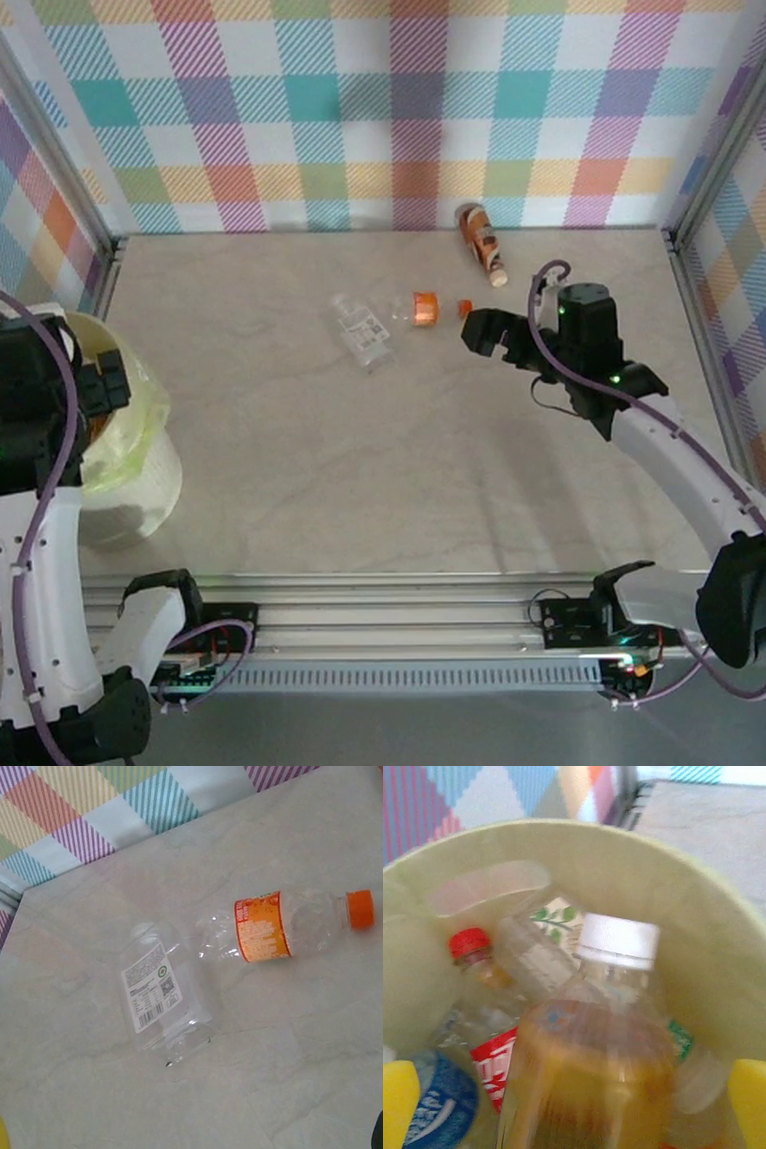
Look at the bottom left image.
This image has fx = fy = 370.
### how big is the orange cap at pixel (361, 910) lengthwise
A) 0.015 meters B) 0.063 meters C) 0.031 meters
C) 0.031 meters

